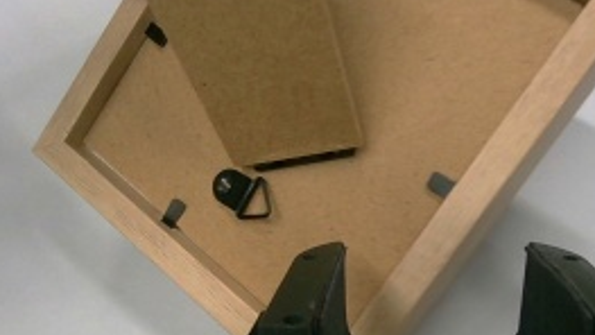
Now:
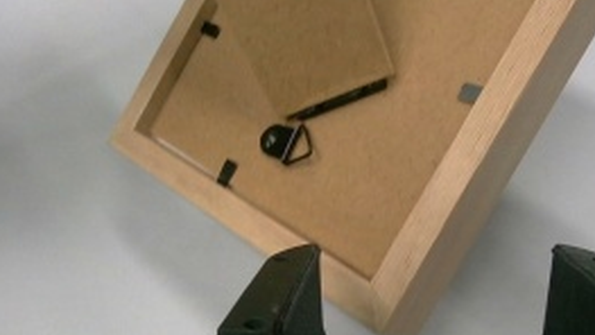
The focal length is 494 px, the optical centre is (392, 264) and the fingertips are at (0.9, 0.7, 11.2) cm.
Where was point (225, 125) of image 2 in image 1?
[172, 156]
